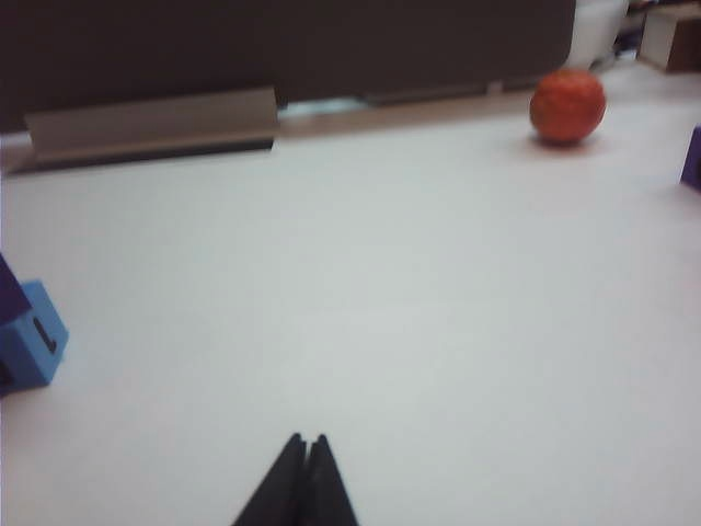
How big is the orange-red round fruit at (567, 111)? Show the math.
Physical size ~ 7.7 cm
Edges: (567, 69), (567, 143)
Size in the image = 143 - 69 = 74 px
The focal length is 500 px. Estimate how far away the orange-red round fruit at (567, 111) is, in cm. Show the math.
Distance from the camera = focal length * physical size / size in the image = 500 * 7.7 / 74 = 52.0 cm
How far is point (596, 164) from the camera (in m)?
0.518
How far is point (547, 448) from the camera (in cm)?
25.2
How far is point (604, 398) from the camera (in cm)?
27.4
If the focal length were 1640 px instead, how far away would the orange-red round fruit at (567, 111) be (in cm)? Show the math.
Distance from the camera = focal length * physical size / size in the image = 1640 * 7.7 / 74 = 170.6 cm
